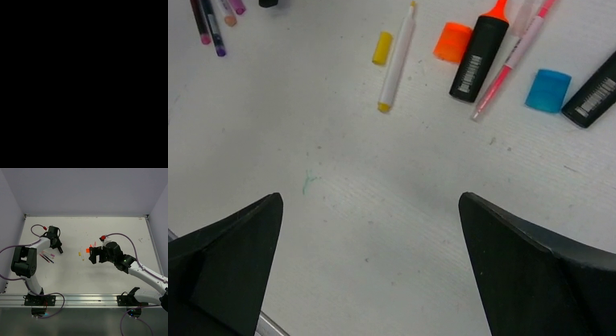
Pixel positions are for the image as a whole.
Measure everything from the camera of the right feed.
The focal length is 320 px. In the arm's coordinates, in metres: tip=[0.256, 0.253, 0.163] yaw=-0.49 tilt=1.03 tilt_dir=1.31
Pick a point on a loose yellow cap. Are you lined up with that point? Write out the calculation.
Loose yellow cap: at (382, 48)
Going straight down, the gripper lands at: (430, 183)
Gap right in the image ~ -0.043 m
Gap up in the image ~ 0.132 m
Image right, in the arm's axes = (cos(yaw), sin(yaw)) = (cos(-0.49), sin(-0.49)) = (0.882, -0.471)
Image up, in the arm's axes = (-sin(yaw), cos(yaw)) = (0.471, 0.882)
Move = gap right * image right + gap up * image up = -0.043 * (0.882, -0.471) + 0.132 * (0.471, 0.882) = (0.024, 0.137) m
Goal = tip + move = (0.256, 0.253) + (0.024, 0.137) = (0.280, 0.390) m
Distance to move = sqrt(0.024**2 + 0.137**2) = 0.139 m
Lined up (within 0.02 m)? 0.139 >= 0.02, so no
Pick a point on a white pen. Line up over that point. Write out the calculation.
White pen: at (397, 58)
Going straight down, the gripper lands at: (430, 183)
Gap right in the image ~ -0.029 m
Gap up in the image ~ 0.120 m
Image right, in the arm's axes = (cos(yaw), sin(yaw)) = (cos(-0.49), sin(-0.49)) = (0.882, -0.471)
Image up, in the arm's axes = (-sin(yaw), cos(yaw)) = (0.471, 0.882)
Move = gap right * image right + gap up * image up = -0.029 * (0.882, -0.471) + 0.120 * (0.471, 0.882) = (0.031, 0.119) m
Goal = tip + move = (0.256, 0.253) + (0.031, 0.119) = (0.287, 0.372) m
Distance to move = sqrt(0.031**2 + 0.119**2) = 0.123 m
Lined up to begin with (within 0.02 m)? 0.123 >= 0.02, so no
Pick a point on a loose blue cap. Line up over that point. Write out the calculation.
Loose blue cap: at (548, 90)
Going straight down, the gripper lands at: (430, 183)
Gap right in the image ~ 0.099 m
Gap up in the image ~ 0.074 m
Image right, in the arm's axes = (cos(yaw), sin(yaw)) = (cos(-0.49), sin(-0.49)) = (0.882, -0.471)
Image up, in the arm's axes = (-sin(yaw), cos(yaw)) = (0.471, 0.882)
Move = gap right * image right + gap up * image up = 0.099 * (0.882, -0.471) + 0.074 * (0.471, 0.882) = (0.122, 0.019) m
Goal = tip + move = (0.256, 0.253) + (0.122, 0.019) = (0.378, 0.272) m
Distance to move = sqrt(0.122**2 + 0.019**2) = 0.123 m
Lined up to begin with (within 0.02 m)? 0.123 >= 0.02, so no
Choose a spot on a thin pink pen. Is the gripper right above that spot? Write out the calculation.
Thin pink pen: at (516, 49)
Going straight down, the gripper lands at: (430, 183)
Gap right in the image ~ 0.078 m
Gap up in the image ~ 0.114 m
Image right, in the arm's axes = (cos(yaw), sin(yaw)) = (cos(-0.49), sin(-0.49)) = (0.882, -0.471)
Image up, in the arm's axes = (-sin(yaw), cos(yaw)) = (0.471, 0.882)
Move = gap right * image right + gap up * image up = 0.078 * (0.882, -0.471) + 0.114 * (0.471, 0.882) = (0.122, 0.064) m
Goal = tip + move = (0.256, 0.253) + (0.122, 0.064) = (0.378, 0.317) m
Distance to move = sqrt(0.122**2 + 0.064**2) = 0.138 m
Lined up (within 0.02 m)? 0.138 >= 0.02, so no
